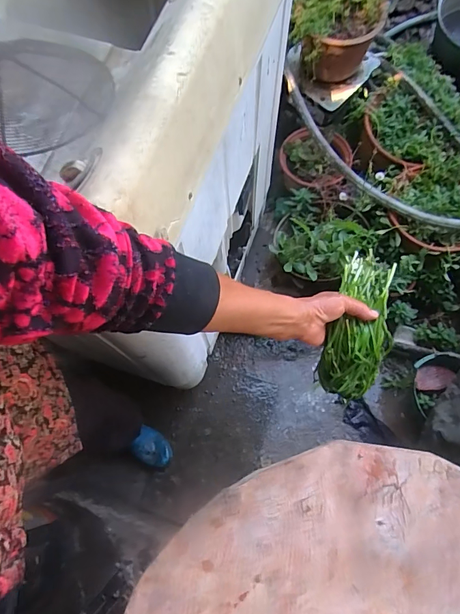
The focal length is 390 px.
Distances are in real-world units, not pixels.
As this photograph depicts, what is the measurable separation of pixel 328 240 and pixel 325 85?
1.825 ft

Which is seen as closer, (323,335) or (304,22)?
(323,335)

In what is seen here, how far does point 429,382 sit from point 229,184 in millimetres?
828

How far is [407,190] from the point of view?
1193mm

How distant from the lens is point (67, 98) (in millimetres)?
500

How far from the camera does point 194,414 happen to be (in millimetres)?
1203

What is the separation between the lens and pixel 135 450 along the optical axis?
1.116 metres

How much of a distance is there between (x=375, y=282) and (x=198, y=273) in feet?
0.871

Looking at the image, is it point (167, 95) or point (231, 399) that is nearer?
point (167, 95)

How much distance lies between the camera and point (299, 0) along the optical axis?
1125 millimetres

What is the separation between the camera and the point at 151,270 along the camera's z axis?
1.089 feet

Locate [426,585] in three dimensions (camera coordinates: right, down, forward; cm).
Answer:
(25.1, 35.5, 45.9)

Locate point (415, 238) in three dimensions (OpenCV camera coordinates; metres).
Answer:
(0.548, -0.197, 1.139)

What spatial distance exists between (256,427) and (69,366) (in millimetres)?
580

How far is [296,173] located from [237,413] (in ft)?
2.634

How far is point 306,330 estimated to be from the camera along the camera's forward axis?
484mm

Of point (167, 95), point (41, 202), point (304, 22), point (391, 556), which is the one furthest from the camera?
point (304, 22)

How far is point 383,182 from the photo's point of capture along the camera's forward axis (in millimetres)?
1203

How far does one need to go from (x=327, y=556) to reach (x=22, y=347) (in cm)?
46.6

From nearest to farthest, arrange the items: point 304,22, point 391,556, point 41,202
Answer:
1. point 41,202
2. point 391,556
3. point 304,22

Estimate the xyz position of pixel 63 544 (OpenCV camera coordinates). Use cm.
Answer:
(-41.5, 59.5, 93.2)

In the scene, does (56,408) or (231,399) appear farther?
(231,399)

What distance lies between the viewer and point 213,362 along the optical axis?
1282 millimetres
